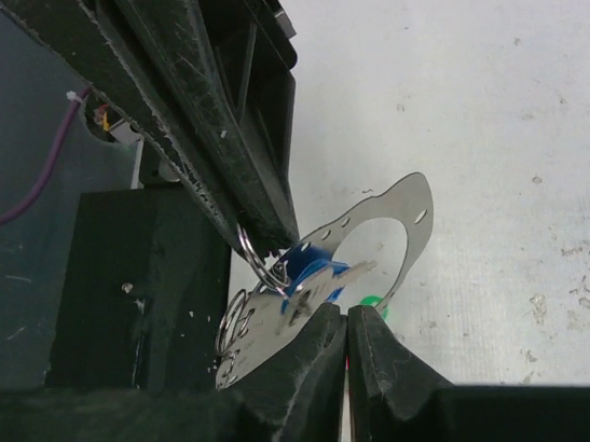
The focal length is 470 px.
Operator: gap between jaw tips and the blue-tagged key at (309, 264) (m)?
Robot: 0.020 m.
